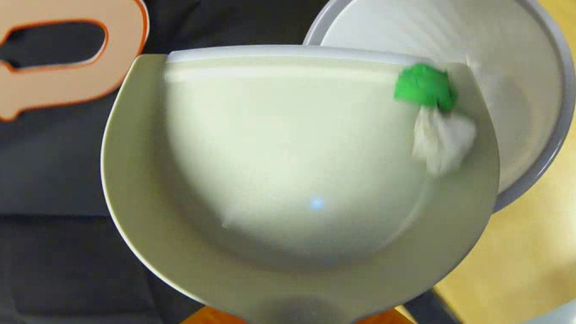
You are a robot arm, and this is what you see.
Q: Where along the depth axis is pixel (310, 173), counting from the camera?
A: 14.4 centimetres
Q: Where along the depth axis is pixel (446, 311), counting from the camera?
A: 27.0 centimetres
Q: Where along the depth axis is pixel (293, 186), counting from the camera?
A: 14.4 centimetres
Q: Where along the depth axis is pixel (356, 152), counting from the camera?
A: 14.3 centimetres
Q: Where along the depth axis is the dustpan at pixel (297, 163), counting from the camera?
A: 14.4 centimetres
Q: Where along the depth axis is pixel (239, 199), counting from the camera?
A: 14.5 centimetres
